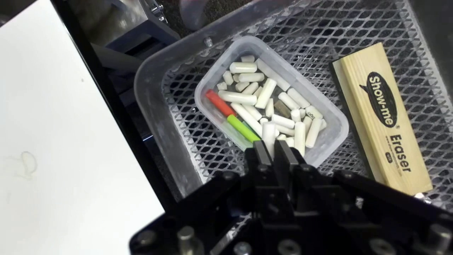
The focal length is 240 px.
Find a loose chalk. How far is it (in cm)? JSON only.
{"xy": [243, 67], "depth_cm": 25.9}
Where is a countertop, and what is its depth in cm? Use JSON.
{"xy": [60, 142], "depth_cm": 22.6}
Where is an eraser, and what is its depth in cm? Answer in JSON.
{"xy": [386, 124], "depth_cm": 23.3}
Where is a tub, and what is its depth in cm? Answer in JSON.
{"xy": [334, 124], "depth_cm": 24.6}
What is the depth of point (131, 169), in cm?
21.9
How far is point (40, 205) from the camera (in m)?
0.238
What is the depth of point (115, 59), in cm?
53.4
